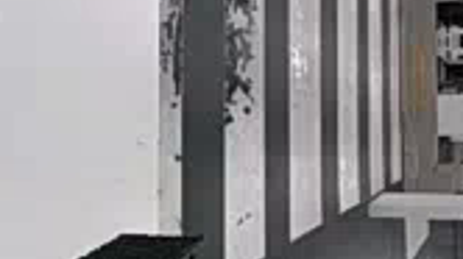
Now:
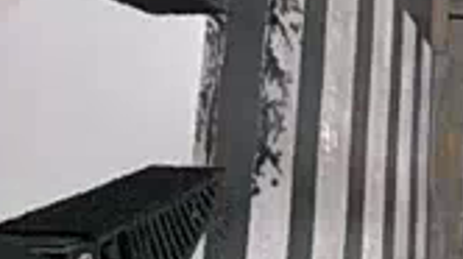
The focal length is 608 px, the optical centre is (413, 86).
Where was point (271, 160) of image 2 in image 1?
[242, 88]
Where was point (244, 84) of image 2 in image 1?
[207, 11]
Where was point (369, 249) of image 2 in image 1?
[345, 171]
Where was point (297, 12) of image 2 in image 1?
out of view
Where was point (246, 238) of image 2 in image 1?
[223, 165]
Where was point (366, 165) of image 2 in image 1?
[338, 90]
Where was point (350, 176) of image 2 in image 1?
[322, 101]
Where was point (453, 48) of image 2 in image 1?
out of view
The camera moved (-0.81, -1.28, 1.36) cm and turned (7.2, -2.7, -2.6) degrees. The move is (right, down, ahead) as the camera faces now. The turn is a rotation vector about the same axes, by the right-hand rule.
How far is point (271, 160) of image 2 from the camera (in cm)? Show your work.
Match in image 1: (242, 88)
Lens distortion: small
Without the rotation = (242, 88) rotated by (-7.2, 2.7, 2.6) degrees = (270, 157)
Shift in y = 157 - 160 = -3 px, too small to triangulate
Depth by eye ≈ 260.3 cm
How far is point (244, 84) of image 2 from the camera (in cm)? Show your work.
Match in image 1: (207, 11)
Lens distortion: small
Without the rotation = (207, 11) rotated by (-7.2, 2.7, 2.6) degrees = (242, 80)
Shift in y = 80 - 84 = -4 px, too small to triangulate
Depth by eye ≈ 235.1 cm
